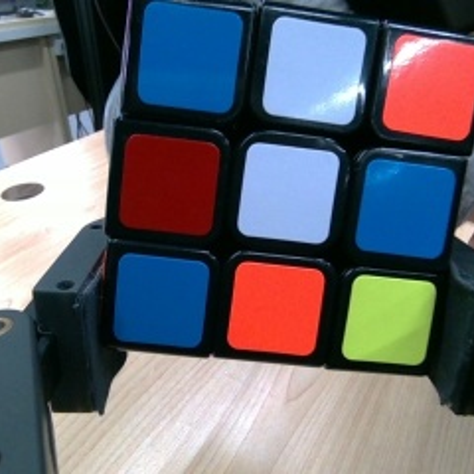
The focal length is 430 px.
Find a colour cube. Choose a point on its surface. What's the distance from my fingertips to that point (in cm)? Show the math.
Where the fingertips would meet: at (249, 265), depth: about 11.4 cm
Colour cube: at (295, 125), depth: about 7.6 cm
Forward = object depth - fingertip depth = 7.6 - 11.4 = -3.8 cm
Right of the fingertips: about 0.5 cm
Down from the fingertips: about -2.7 cm
Total distance = sqrt(forward^2 + right^2 + down^2) = sqrt((-3.8)^2 + 0.5^2 + (-2.7)^2) = 4.7 cm
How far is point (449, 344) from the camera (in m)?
0.080
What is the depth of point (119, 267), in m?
0.080
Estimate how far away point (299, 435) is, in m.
0.229
